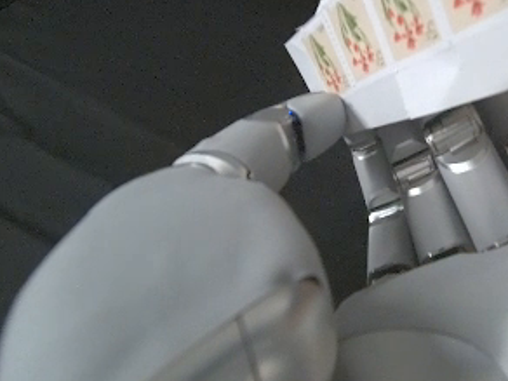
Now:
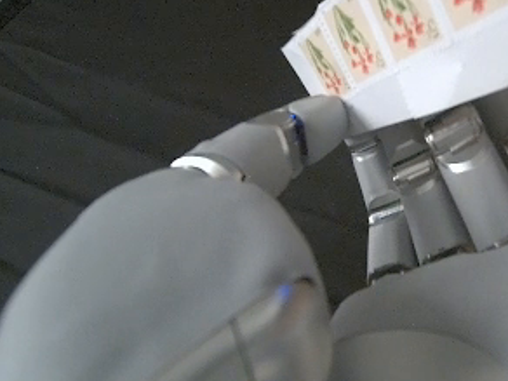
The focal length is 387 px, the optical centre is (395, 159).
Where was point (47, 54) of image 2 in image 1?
[13, 60]
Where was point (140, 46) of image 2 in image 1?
[116, 66]
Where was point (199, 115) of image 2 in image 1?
[165, 144]
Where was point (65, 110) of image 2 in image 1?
[18, 119]
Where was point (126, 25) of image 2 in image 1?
[105, 43]
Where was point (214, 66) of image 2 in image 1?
[191, 97]
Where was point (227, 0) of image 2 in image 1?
[216, 35]
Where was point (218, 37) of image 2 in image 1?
[200, 69]
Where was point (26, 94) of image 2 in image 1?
out of view
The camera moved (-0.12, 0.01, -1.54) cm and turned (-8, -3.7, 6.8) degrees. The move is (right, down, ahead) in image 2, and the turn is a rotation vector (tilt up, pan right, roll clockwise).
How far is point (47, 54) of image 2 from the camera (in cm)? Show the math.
Same point in image 1: (13, 60)
Lens distortion: small, but non-square pixels can throw off triangulation
Estimated depth ≈ 56.8 cm
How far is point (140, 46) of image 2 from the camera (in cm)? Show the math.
Same point in image 1: (116, 66)
Lens distortion: small, but non-square pixels can throw off triangulation
Estimated depth ≈ 60.0 cm
